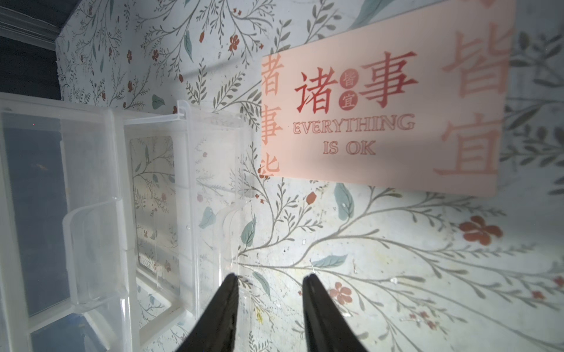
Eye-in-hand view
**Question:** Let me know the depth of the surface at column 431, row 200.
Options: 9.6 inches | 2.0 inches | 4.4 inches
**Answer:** 4.4 inches

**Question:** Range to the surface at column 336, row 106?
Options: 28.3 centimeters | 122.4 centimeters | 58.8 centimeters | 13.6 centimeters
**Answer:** 13.6 centimeters

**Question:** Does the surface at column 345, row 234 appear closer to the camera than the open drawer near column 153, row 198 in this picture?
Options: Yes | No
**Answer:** Yes

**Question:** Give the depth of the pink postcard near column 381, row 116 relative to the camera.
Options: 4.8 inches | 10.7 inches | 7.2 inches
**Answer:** 4.8 inches

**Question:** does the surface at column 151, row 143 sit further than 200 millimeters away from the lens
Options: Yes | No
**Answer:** Yes

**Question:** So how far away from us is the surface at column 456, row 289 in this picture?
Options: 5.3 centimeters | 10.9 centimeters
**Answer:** 10.9 centimeters

